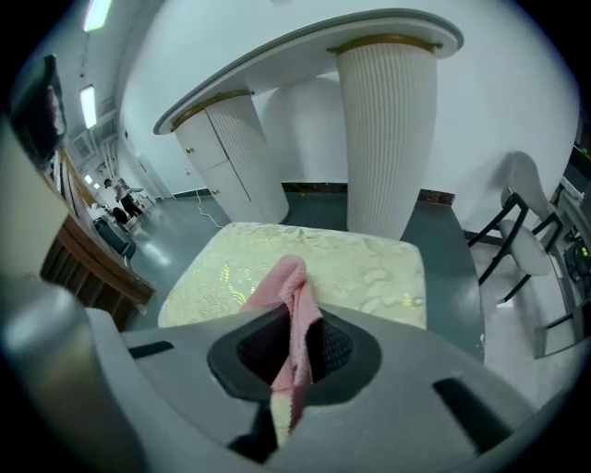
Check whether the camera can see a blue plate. no
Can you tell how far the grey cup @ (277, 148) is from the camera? no grey cup visible
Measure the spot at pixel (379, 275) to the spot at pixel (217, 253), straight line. 23.5 centimeters
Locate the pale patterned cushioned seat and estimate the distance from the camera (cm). (369, 268), 13.7 centimeters
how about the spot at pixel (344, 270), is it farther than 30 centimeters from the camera no
